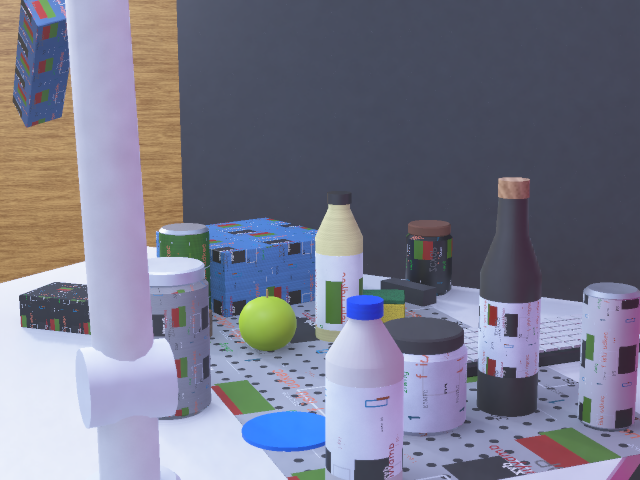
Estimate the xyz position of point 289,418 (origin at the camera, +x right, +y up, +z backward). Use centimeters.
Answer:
(-3.0, -17.3, -97.9)

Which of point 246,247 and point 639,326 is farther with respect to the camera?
point 246,247

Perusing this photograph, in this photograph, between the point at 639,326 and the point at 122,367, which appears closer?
the point at 122,367

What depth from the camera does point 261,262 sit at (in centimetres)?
137.2

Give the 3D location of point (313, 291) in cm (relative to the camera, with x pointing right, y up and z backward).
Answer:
(-0.9, -7.3, -143.4)

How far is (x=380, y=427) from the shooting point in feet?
2.64

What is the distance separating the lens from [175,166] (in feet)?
11.25

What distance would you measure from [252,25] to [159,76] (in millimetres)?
1637

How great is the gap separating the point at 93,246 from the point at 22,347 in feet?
1.80

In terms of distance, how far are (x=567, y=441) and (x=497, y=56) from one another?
79.1cm

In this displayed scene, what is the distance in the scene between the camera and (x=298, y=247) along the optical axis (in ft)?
4.61

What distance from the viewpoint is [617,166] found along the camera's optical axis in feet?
4.92

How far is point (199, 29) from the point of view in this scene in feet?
6.06

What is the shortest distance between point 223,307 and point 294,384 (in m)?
0.29

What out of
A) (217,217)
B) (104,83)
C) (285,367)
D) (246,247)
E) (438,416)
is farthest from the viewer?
(217,217)

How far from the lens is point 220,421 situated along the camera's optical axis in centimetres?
98.4

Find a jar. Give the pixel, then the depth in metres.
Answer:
(429, 254), 1.442 metres

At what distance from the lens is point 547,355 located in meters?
1.14

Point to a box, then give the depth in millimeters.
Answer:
(41, 61), 1059 millimeters
